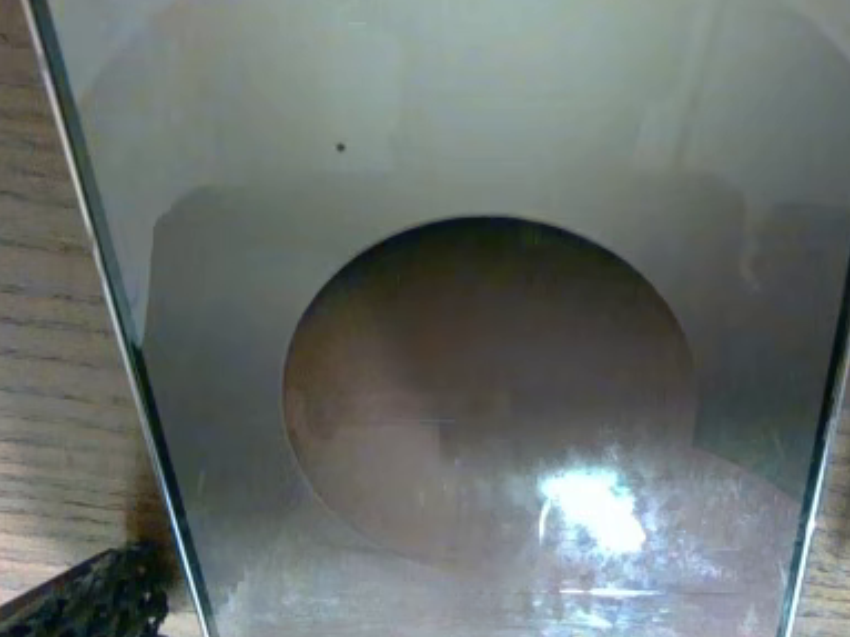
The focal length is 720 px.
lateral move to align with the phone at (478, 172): Left 0.5cm.
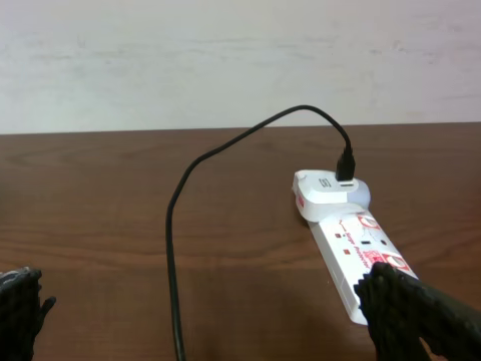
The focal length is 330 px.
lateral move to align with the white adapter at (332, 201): Right 13.6cm.
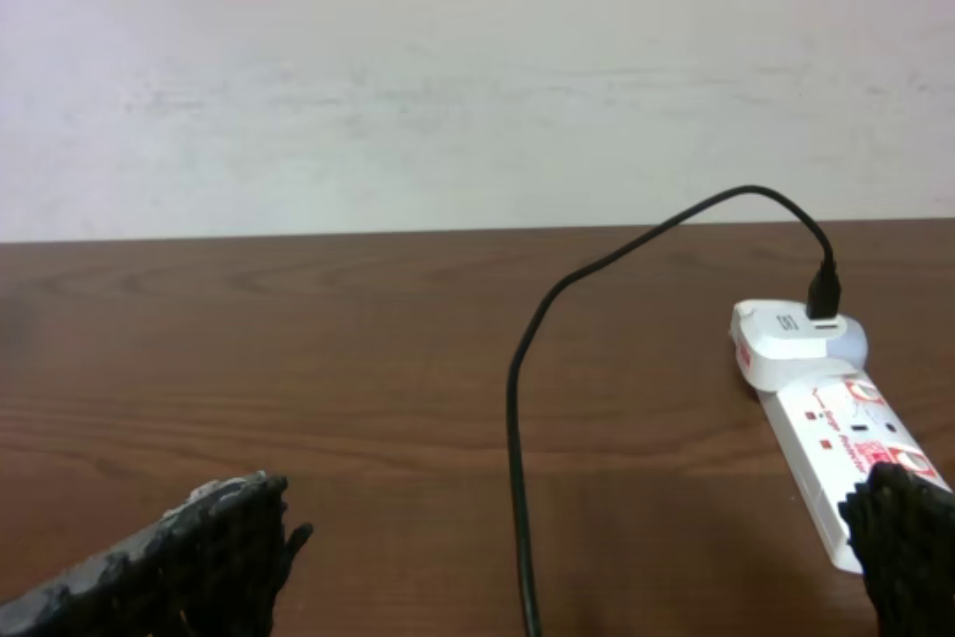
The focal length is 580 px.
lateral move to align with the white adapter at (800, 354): Right 13.6cm.
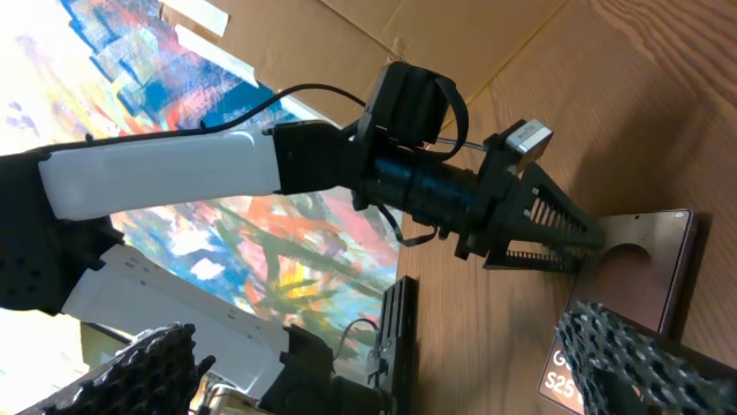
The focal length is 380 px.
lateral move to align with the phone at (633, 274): Right 20.3cm.
